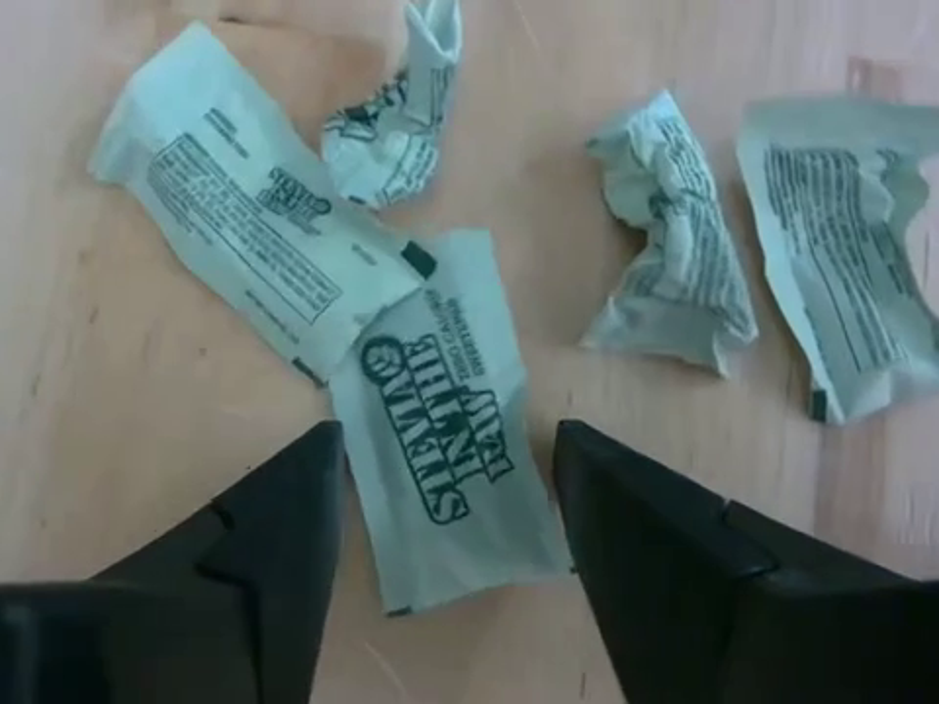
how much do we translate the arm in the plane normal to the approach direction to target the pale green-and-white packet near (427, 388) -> Adjust 0.007 meters to the left and 0.012 meters up.
